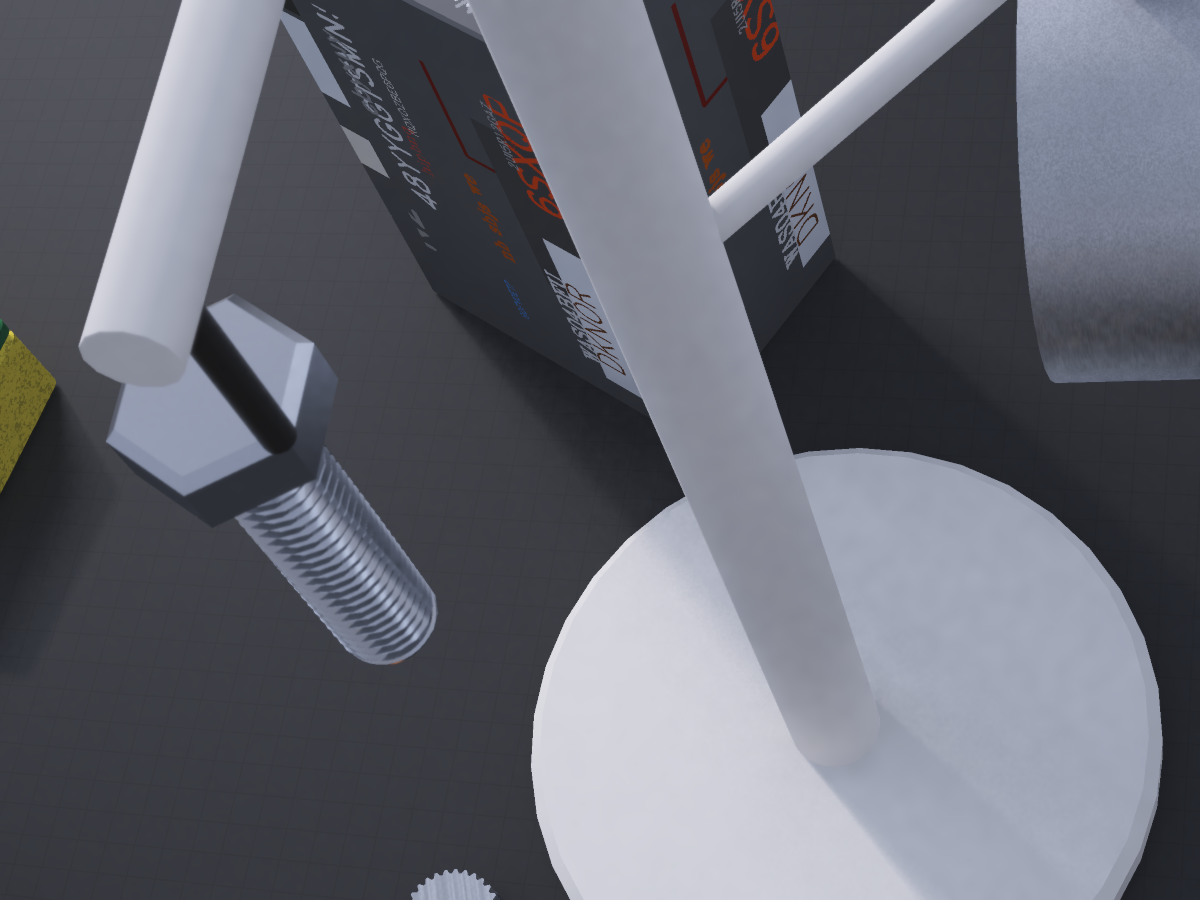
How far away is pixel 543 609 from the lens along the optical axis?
22.14 inches

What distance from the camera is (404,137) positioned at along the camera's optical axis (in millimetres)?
523

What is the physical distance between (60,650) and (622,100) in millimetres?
351

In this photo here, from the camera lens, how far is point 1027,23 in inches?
13.91

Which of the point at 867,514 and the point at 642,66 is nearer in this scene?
the point at 642,66

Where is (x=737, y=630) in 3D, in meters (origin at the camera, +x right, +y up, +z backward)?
(0.034, -0.044, -0.532)

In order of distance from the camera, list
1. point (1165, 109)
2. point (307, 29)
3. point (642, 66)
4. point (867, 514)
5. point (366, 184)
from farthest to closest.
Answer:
point (366, 184) → point (867, 514) → point (307, 29) → point (1165, 109) → point (642, 66)

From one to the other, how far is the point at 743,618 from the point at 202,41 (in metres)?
0.277

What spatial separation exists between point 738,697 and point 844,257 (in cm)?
13.5

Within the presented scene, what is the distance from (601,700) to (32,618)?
170 mm

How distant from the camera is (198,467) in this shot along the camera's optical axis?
198 mm

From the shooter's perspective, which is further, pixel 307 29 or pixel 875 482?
pixel 875 482

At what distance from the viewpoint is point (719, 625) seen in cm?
53.3

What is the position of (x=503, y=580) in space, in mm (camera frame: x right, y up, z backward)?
(-25, -34, -569)

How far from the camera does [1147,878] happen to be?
495mm

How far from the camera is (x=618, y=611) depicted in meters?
0.541

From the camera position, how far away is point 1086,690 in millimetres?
504
